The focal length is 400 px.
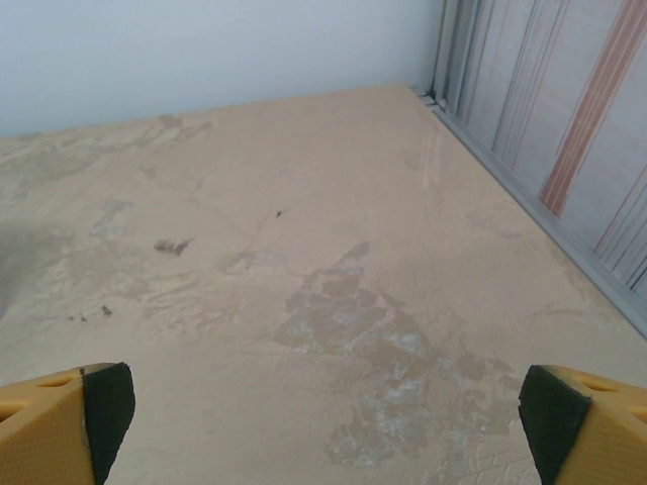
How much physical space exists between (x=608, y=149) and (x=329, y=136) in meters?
0.277

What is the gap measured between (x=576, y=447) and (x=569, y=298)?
0.255 meters

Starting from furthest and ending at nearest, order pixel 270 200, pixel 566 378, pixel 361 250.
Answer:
pixel 270 200, pixel 361 250, pixel 566 378

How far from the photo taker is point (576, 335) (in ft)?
0.881

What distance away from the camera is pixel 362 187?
15.68 inches

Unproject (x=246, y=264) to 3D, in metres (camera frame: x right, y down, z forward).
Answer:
(-0.062, 0.020, 0.329)

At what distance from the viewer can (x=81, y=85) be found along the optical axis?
1.794 ft

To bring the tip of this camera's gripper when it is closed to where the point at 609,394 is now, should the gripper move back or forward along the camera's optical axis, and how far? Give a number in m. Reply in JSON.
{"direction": "back", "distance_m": 0.019}

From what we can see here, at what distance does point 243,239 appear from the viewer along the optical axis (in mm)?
351

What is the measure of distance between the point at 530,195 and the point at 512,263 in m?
0.157

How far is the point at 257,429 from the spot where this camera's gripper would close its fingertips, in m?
0.164

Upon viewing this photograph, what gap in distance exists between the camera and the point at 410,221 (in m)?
0.359

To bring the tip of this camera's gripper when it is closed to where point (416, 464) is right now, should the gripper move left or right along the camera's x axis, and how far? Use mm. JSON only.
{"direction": "right", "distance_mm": 51}

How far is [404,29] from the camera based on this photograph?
590 mm

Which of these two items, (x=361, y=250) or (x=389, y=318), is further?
(x=361, y=250)

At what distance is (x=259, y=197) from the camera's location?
0.394 meters

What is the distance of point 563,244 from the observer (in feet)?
1.178

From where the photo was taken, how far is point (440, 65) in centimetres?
57.6

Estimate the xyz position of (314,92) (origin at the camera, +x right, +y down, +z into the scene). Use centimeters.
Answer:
(-1.0, -23.1, 62.2)

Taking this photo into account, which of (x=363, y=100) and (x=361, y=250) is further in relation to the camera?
(x=363, y=100)

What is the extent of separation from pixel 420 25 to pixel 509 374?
0.530m

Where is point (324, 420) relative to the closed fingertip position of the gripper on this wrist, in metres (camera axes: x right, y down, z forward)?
(0.001, 0.073, 0.141)

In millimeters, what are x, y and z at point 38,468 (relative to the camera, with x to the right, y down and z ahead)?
(-48, 39, 67)

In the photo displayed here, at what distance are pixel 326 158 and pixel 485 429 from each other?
305 millimetres

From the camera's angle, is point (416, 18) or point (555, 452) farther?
point (416, 18)

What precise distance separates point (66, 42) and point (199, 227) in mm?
360

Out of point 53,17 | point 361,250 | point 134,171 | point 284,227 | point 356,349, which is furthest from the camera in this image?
point 53,17
